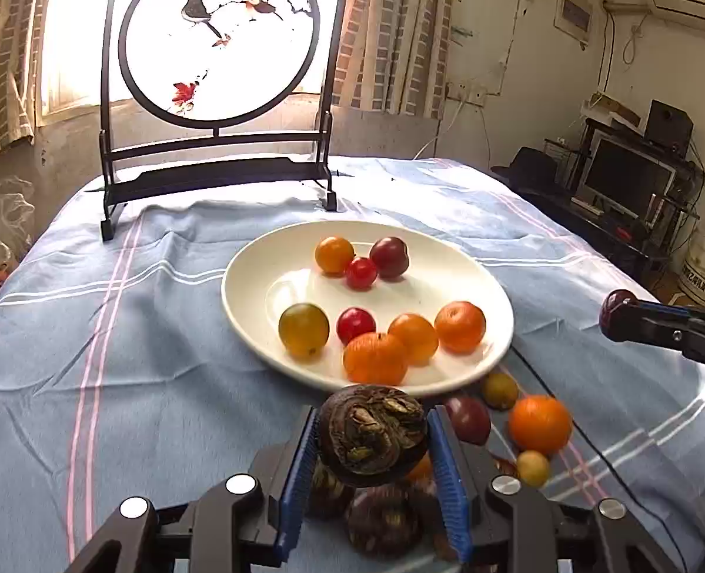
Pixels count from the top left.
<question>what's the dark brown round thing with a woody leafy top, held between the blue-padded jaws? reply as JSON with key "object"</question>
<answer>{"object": "mangosteen"}</answer>
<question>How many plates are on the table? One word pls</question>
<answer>One</answer>
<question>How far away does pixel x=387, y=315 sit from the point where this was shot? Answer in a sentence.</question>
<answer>From the viewpoint of this photo, pixel x=387, y=315 is 326 mm away.</answer>
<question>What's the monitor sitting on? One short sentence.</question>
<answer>The monitor is on a black desk.</answer>
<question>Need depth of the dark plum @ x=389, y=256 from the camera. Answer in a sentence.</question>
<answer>The photo places the dark plum @ x=389, y=256 at a depth of 359 mm.</answer>
